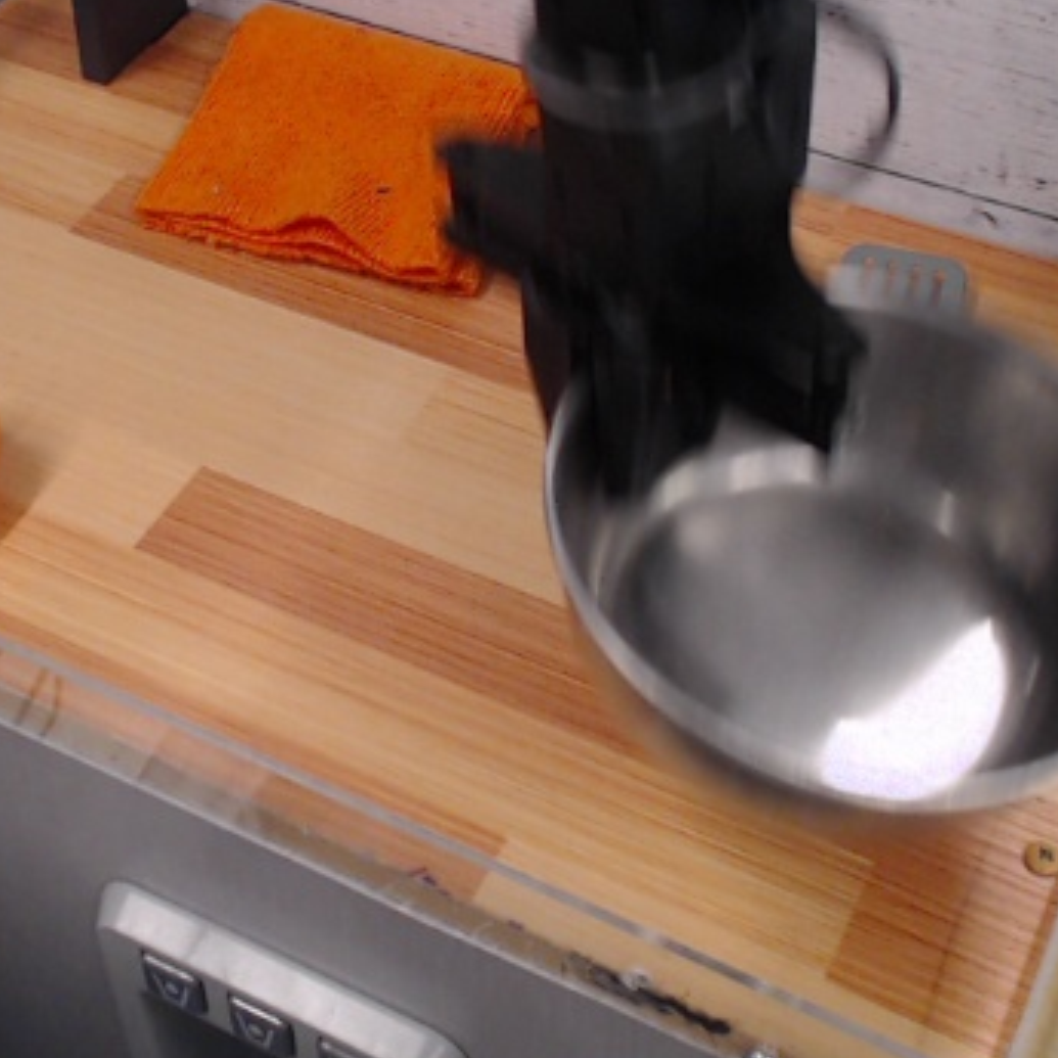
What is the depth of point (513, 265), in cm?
38.8
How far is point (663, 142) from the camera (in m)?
0.319
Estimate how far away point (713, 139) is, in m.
0.330
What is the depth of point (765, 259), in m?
0.346
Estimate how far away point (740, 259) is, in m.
0.347
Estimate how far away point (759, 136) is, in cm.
34.2
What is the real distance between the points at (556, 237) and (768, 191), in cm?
4.1
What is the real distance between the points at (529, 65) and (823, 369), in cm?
7.8
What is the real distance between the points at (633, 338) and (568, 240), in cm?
2.9
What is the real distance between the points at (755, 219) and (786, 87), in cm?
2.6
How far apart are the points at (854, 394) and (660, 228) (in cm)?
4.8
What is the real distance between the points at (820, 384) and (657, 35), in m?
0.080
